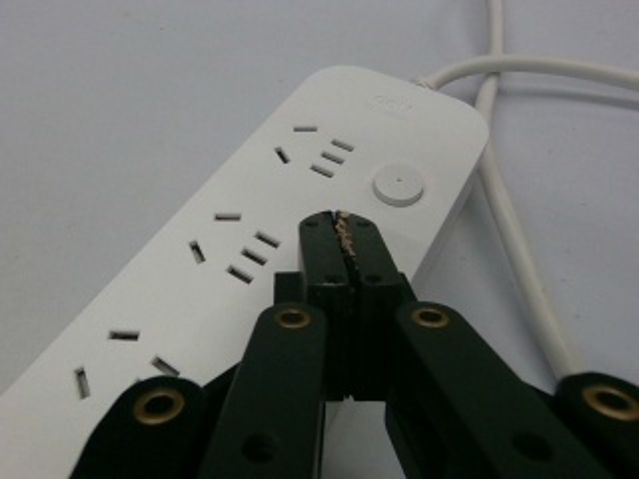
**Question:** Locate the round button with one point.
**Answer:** (398, 184)

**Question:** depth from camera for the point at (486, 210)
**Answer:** approx. 16.3 centimeters

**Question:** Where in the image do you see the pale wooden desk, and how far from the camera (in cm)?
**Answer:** pale wooden desk not visible

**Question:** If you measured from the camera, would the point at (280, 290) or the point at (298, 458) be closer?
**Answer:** the point at (298, 458)

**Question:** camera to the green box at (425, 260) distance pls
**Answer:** green box not found

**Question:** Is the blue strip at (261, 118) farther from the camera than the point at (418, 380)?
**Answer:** no blue strip in this image

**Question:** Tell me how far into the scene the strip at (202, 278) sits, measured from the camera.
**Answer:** approx. 11.1 centimeters

